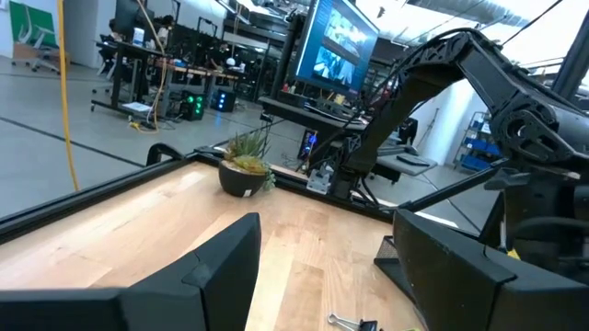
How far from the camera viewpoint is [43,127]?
2784 mm

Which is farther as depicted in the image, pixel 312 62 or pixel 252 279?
pixel 312 62

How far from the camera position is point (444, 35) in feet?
1.39

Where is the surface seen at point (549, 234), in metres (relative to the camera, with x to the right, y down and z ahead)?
(0.210, 0.055, 0.244)

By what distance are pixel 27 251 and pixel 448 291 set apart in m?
0.41

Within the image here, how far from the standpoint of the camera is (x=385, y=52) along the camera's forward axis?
15.807 ft

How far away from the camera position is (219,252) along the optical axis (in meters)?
0.07

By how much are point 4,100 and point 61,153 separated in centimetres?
150.4

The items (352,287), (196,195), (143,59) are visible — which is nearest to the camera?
(352,287)

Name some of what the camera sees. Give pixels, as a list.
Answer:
- small black clip (354, 323)

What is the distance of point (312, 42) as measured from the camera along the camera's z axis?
121.6 centimetres

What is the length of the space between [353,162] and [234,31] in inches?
200.89

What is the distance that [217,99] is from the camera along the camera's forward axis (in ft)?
16.67

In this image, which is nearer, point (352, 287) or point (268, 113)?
point (352, 287)

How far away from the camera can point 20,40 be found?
436.7 cm

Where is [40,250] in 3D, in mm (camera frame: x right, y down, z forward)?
(-278, 89, 319)

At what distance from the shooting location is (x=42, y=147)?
96.68 inches

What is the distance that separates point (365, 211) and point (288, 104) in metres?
0.79
